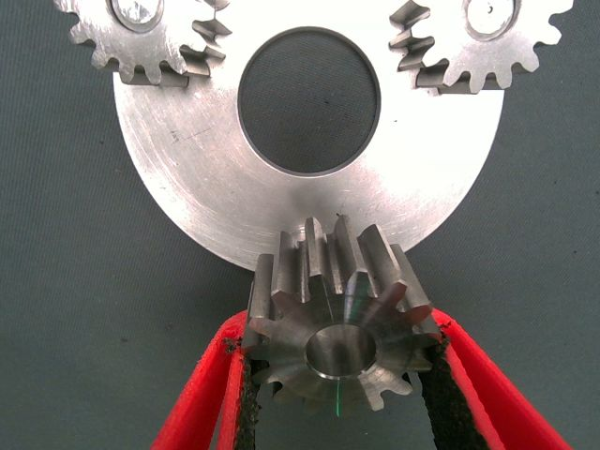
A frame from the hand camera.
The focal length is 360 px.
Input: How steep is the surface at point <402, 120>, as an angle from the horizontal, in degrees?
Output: 3
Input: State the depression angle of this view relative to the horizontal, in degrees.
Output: 71
